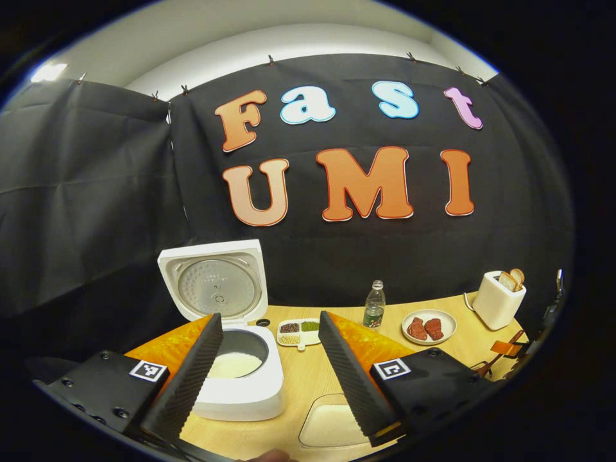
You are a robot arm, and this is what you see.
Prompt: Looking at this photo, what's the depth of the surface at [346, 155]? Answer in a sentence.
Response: The z-distance from the camera to the surface at [346, 155] is 74.7 centimetres.

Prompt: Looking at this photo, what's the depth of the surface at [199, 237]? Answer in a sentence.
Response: The z-distance from the camera to the surface at [199, 237] is 100.8 centimetres.

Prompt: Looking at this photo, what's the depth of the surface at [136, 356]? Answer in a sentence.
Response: The z-distance from the camera to the surface at [136, 356] is 5.6 centimetres.

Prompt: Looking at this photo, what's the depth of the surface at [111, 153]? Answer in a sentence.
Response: The z-distance from the camera to the surface at [111, 153] is 50.0 centimetres.

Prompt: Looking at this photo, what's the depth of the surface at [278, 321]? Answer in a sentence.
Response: The z-distance from the camera to the surface at [278, 321] is 72.1 centimetres.

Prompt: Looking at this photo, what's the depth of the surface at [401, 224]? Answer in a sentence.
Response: The z-distance from the camera to the surface at [401, 224] is 75.0 centimetres.

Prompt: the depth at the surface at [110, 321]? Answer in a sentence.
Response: The distance from the camera to the surface at [110, 321] comes out to 42.8 centimetres.

